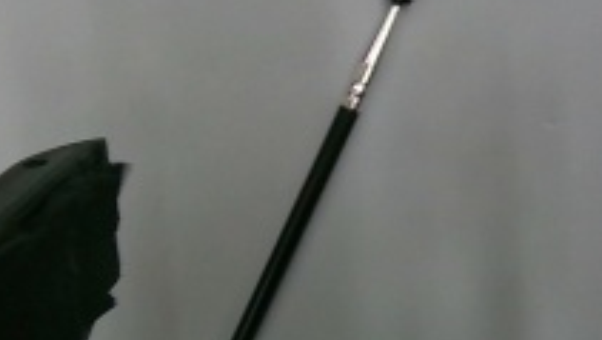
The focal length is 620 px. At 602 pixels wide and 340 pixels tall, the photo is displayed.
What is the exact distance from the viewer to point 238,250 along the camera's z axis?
17.6 cm

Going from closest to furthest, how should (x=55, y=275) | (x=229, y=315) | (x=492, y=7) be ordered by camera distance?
(x=55, y=275) → (x=492, y=7) → (x=229, y=315)

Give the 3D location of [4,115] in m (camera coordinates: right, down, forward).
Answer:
(-0.089, -0.017, 0.190)

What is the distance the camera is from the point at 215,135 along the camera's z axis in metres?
0.176

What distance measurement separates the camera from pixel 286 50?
170mm

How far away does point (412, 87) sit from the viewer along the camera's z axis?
0.163m

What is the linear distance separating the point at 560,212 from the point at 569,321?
0.093 feet

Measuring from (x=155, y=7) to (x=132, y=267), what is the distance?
0.075 m

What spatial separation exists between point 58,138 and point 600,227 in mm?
154

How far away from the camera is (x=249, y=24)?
0.562 ft

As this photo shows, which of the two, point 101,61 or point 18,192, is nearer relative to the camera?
point 18,192

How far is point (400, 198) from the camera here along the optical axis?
16.5 centimetres

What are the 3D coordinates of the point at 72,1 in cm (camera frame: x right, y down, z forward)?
(-6.7, -5.0, 18.3)

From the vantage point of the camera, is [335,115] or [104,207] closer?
[104,207]

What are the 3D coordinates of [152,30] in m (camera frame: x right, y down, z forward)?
(-0.042, -0.040, 0.178)

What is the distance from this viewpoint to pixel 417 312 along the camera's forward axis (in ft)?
0.546

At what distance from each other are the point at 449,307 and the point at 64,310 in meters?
0.111

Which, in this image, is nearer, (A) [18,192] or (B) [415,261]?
(A) [18,192]

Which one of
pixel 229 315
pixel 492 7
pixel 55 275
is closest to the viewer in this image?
pixel 55 275

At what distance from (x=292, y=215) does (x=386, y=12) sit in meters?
0.060

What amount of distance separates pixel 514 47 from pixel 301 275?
8.4cm

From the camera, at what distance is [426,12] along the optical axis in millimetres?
160

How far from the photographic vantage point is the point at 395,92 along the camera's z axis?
0.164 m
